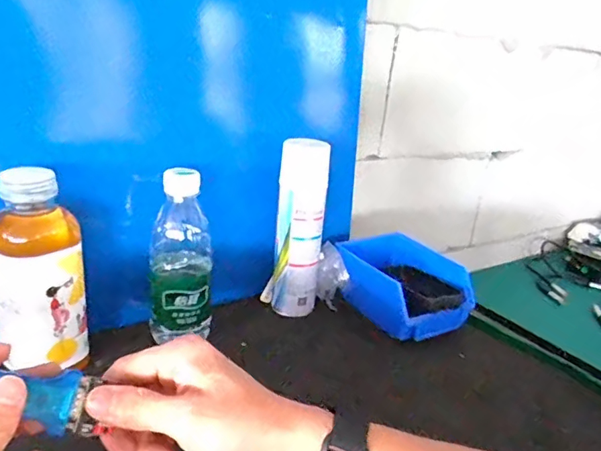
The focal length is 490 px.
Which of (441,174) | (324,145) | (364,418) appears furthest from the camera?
(441,174)

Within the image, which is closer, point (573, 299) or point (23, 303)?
point (23, 303)

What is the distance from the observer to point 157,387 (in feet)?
1.03

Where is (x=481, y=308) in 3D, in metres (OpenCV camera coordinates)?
(0.333, 0.152, 0.907)

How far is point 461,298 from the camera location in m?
0.55

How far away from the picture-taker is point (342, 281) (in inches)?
22.55

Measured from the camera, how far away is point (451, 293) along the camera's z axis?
57.0 centimetres

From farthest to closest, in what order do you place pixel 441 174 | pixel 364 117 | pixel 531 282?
pixel 531 282 → pixel 441 174 → pixel 364 117

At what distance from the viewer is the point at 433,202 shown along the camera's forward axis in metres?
0.92

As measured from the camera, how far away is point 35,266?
0.39 meters

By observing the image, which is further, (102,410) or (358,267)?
(358,267)

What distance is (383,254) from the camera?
0.62 meters

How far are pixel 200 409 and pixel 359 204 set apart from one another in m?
0.67

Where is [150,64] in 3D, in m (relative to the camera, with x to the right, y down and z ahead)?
(-0.279, -0.301, 0.920)

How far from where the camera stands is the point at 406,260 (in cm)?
61.0

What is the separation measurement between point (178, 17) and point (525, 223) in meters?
0.83

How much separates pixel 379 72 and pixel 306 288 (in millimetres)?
374

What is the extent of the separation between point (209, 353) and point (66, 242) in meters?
0.18

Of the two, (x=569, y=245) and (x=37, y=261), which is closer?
(x=37, y=261)

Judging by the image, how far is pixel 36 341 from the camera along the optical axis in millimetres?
407

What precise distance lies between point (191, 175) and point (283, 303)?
0.19m

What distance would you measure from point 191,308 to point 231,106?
1.678 feet

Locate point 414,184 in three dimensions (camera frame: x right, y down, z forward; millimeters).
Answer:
(203, -73, 879)
